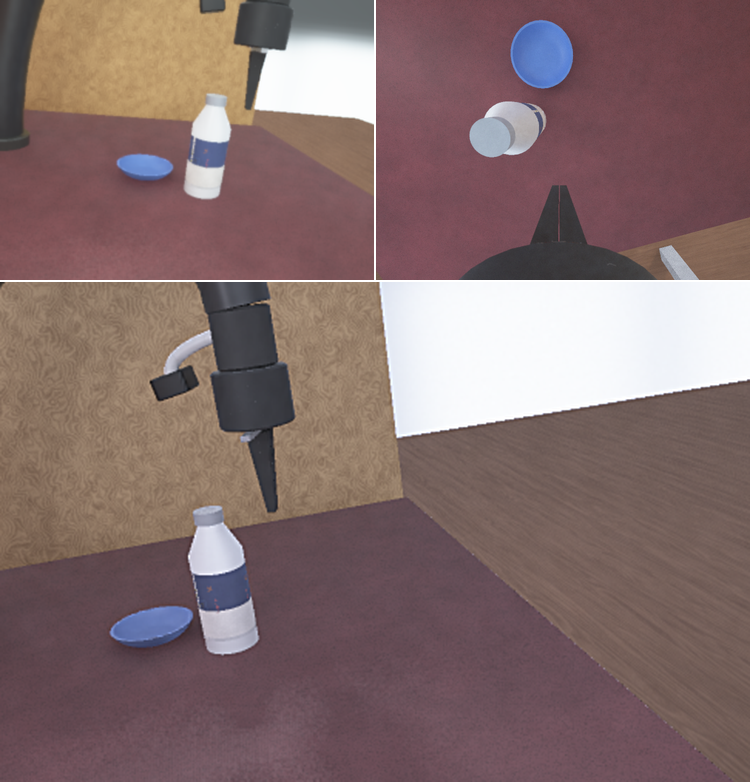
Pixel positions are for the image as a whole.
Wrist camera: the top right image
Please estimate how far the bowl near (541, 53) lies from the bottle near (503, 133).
Around 17.7 centimetres.
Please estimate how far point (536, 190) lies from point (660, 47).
Around 32.0 centimetres.
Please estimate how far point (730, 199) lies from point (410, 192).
Around 61.6 centimetres.
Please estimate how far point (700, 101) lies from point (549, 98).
Around 25.5 centimetres.
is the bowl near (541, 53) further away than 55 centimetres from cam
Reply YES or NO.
NO.
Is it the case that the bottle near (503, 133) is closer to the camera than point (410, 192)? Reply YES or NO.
YES.
